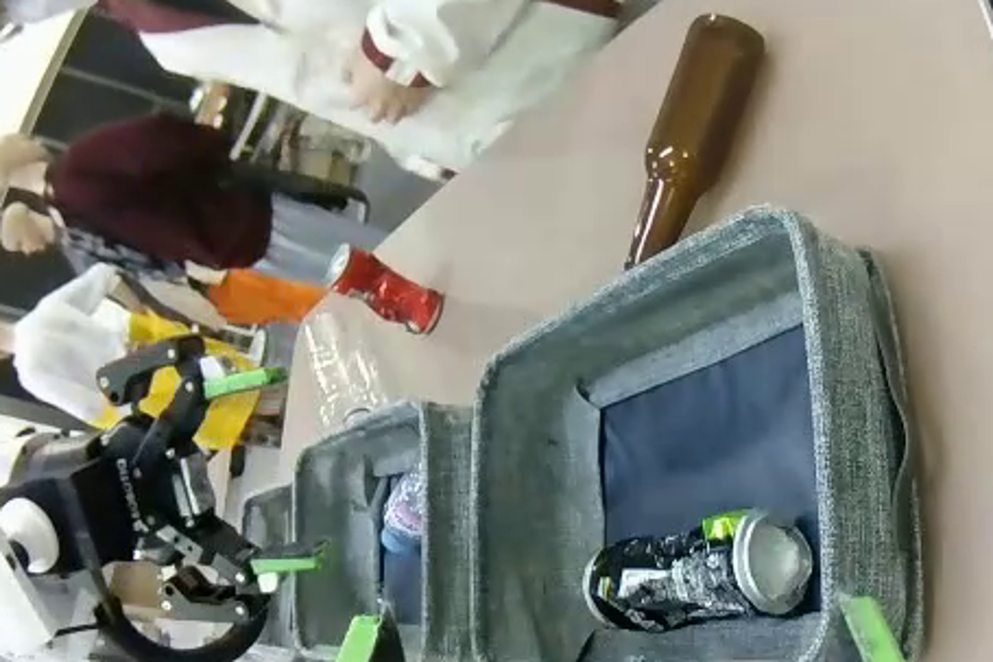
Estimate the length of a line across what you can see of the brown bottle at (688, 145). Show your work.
Actual span ≈ 5.4 cm
Endpoints: (651, 132), (725, 158)
Apparent span = √((725 - 651)² + (158 - 132)²) = 78 px
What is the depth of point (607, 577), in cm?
45.4
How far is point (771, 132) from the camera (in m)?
0.497
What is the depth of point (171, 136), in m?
1.893
